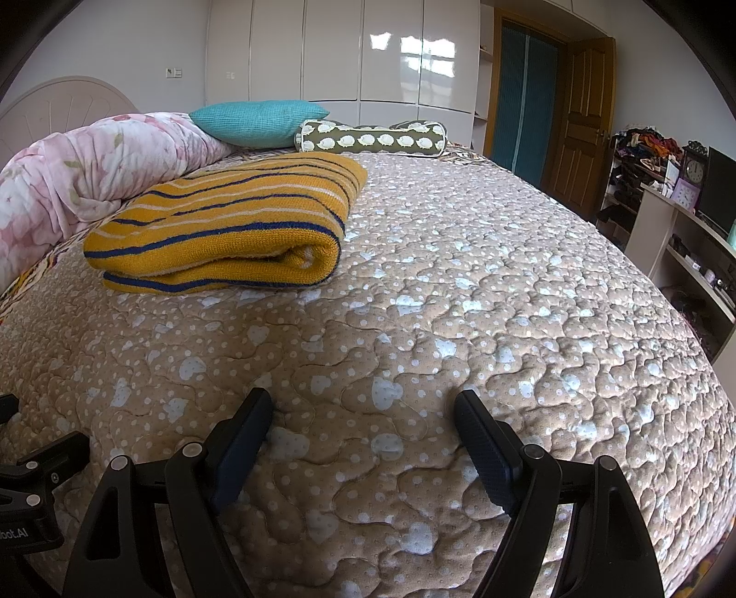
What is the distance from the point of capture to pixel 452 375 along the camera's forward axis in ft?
0.41

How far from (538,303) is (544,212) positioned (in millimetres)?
282

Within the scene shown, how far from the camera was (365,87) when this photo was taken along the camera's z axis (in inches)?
61.57

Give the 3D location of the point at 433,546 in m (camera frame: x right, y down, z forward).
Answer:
(0.023, 0.076, 0.069)

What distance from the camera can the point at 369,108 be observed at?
1679 mm

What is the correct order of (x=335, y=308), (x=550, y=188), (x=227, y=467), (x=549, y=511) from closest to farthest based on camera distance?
(x=549, y=511)
(x=227, y=467)
(x=335, y=308)
(x=550, y=188)

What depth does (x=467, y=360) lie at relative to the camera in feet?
0.44

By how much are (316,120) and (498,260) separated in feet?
2.22

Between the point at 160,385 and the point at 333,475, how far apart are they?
0.310ft

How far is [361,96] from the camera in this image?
1.62m

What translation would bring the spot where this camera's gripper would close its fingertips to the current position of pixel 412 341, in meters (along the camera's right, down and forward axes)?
(0.024, -0.024, 0.013)

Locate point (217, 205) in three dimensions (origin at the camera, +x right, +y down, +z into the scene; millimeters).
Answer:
(-100, -77, 166)

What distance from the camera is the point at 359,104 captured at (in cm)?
165.9

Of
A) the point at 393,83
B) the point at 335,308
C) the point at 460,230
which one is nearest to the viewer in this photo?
the point at 335,308

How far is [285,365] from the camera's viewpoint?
0.13 meters

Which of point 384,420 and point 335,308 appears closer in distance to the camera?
point 384,420

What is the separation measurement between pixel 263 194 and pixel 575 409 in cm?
22.2

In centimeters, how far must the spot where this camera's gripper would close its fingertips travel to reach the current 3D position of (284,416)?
4.1

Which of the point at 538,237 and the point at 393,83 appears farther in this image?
the point at 393,83

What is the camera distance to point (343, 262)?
196 millimetres

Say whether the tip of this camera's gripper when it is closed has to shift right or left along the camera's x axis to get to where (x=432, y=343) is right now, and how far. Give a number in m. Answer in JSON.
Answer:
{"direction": "right", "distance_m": 0.034}

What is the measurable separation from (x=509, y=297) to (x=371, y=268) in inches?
3.84

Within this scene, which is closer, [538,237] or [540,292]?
[540,292]

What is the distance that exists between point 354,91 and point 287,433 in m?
2.25

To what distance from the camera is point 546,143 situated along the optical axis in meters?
2.30

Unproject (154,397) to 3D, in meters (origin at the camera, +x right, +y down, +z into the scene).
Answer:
(-0.100, 0.038, 0.104)

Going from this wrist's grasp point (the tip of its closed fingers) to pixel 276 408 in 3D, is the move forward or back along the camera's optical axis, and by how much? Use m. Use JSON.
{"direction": "back", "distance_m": 0.020}
